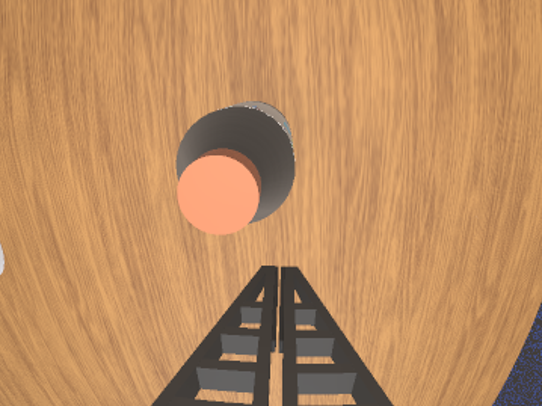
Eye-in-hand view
How far is pixel 52,390 to the bottle seen at 225,175? Answer in cm.
Answer: 50.2
How far is pixel 21,320 to pixel 405,391? Answer in cm.
Answer: 49.3
How far is pixel 281,221 to pixel 405,166? Answer in cm.
Answer: 10.9
How far is pixel 393,101 to pixel 459,21? Answer in cm.
Answer: 9.1
Which of pixel 52,390 and the bottle seen at 225,175 is the camera farther from?
Answer: pixel 52,390
Which is the closer of the two, pixel 281,221 or pixel 393,101?
Answer: pixel 393,101
